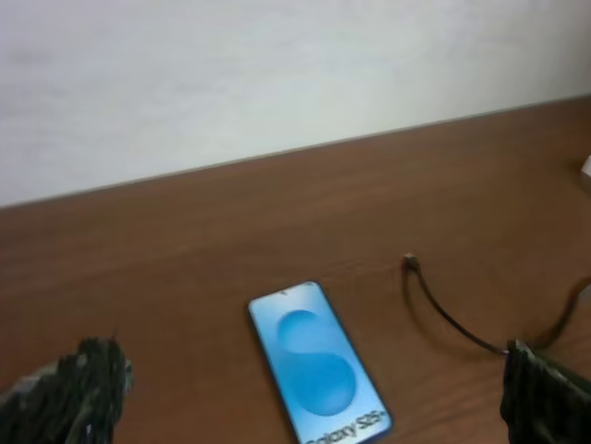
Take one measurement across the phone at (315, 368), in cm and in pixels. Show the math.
True size ≈ 7.2 cm
Edges: (277, 383), (354, 353)
Size in pixels = √((354 − 277)² + (383 − 353)²) = 83 px
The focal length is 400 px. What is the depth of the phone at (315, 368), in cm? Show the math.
Distance = focal length × true size / size in pixels = 400 × 7.2 / 83 = 34.7 cm
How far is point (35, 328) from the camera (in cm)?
37.1
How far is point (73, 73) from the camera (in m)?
0.42
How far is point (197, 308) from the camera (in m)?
0.40
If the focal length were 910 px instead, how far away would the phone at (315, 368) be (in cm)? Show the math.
Distance = focal length × true size / size in pixels = 910 × 7.2 / 83 = 78.9 cm
